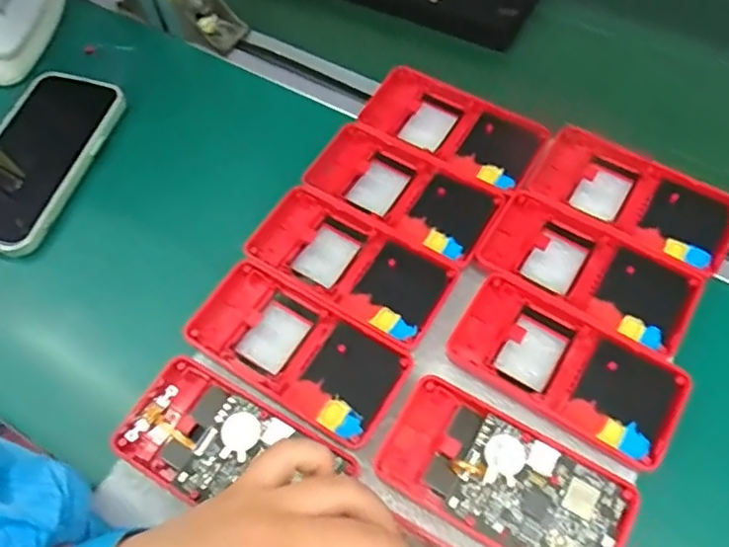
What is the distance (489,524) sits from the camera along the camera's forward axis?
0.29 meters

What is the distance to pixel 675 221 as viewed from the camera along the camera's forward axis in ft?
1.22

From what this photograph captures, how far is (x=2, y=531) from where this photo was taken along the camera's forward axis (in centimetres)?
23.8

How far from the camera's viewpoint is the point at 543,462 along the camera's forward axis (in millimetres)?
303

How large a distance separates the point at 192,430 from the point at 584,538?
0.20 meters

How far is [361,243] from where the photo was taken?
378mm

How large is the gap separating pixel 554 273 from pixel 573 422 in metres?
0.10

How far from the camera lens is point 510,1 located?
0.50 metres

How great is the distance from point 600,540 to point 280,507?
156 millimetres

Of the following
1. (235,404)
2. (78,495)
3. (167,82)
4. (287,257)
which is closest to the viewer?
(78,495)

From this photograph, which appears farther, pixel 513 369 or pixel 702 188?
pixel 702 188

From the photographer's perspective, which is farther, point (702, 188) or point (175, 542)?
point (702, 188)

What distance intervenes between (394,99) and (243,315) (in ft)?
0.63

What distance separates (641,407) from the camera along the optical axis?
0.32 meters

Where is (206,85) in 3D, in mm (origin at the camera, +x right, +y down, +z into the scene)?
(-133, -159, 502)

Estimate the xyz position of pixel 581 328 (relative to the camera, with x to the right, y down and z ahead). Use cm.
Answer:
(12.4, 3.1, 33.9)

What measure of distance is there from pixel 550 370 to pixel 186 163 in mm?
350

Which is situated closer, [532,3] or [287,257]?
[287,257]

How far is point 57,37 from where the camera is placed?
51.4 centimetres

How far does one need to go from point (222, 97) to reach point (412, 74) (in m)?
0.18

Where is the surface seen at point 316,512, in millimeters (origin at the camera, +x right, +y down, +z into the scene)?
(-21, 103, 254)

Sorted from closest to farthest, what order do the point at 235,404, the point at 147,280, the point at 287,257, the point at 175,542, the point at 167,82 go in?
1. the point at 175,542
2. the point at 235,404
3. the point at 287,257
4. the point at 167,82
5. the point at 147,280

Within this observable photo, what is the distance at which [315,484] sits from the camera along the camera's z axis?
26.7cm
